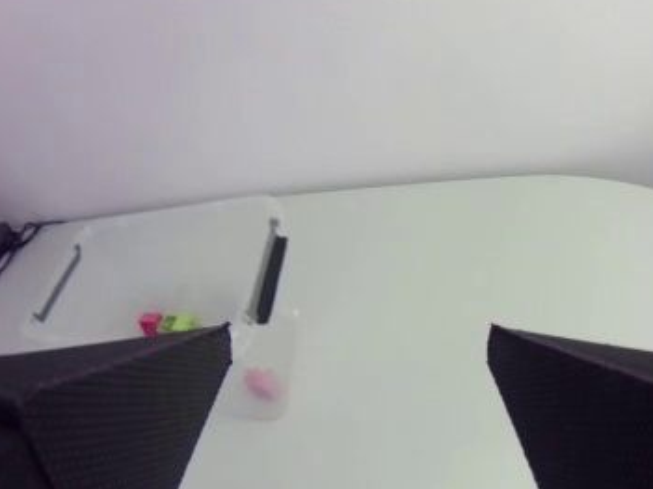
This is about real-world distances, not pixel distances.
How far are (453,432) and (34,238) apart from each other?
1.036 metres

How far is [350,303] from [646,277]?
15.52 inches

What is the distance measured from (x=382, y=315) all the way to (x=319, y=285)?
104 mm

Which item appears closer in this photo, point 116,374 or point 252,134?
point 116,374

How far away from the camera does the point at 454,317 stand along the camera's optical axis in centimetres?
47.9

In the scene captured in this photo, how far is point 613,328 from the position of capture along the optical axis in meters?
0.401

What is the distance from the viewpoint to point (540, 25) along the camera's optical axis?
1.581ft

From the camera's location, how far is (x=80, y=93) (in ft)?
2.171

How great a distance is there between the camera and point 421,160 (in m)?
0.676

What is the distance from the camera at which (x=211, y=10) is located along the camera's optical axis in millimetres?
540

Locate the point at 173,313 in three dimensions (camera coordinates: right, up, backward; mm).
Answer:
(-227, -103, -596)

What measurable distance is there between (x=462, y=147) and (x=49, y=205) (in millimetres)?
942

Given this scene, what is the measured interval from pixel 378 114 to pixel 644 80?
1.462 ft

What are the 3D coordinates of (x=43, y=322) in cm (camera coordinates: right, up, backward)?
(-31.4, -8.8, -38.7)

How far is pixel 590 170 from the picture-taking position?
2.062 ft

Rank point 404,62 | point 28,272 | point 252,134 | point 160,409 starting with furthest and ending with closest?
point 28,272
point 252,134
point 404,62
point 160,409

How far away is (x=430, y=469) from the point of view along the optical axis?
0.355m

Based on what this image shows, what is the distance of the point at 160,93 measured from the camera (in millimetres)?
648

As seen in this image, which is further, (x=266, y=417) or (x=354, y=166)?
(x=354, y=166)

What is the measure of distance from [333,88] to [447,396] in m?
0.458

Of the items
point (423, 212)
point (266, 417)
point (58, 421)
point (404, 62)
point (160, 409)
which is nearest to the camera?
point (58, 421)

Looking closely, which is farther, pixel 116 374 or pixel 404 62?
pixel 404 62

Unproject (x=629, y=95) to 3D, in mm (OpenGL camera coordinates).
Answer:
(480, 236, -518)
